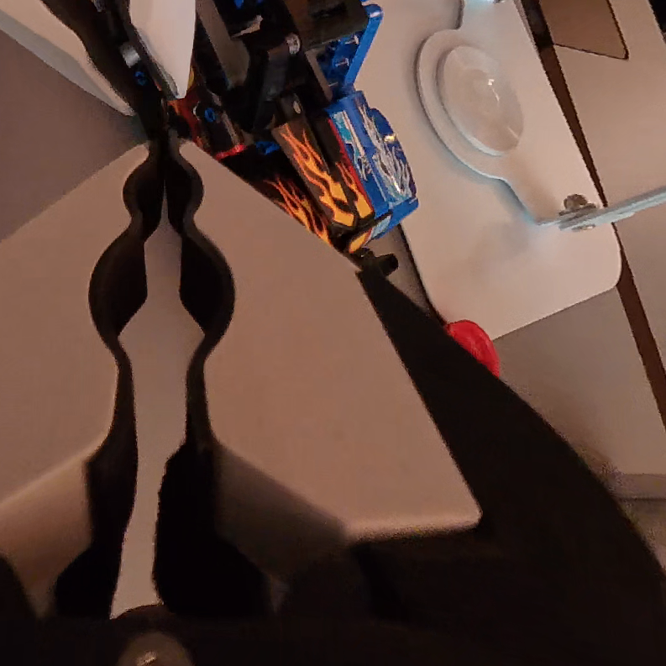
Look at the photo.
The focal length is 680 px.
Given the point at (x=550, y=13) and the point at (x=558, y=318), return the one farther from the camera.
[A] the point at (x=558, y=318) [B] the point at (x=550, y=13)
[B] the point at (x=550, y=13)
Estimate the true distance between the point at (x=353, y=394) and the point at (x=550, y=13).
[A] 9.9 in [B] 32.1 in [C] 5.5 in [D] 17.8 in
[D] 17.8 in
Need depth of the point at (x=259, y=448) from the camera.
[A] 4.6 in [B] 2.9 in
[B] 2.9 in
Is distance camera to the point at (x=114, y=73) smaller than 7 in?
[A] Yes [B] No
[A] Yes
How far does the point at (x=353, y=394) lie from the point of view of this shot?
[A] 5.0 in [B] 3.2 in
[B] 3.2 in
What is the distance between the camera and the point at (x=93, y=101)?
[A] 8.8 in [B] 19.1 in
[A] 8.8 in
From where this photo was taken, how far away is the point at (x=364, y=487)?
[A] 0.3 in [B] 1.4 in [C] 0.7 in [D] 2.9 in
[D] 2.9 in
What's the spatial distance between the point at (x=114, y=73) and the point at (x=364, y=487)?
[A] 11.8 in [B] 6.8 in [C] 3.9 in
[C] 3.9 in
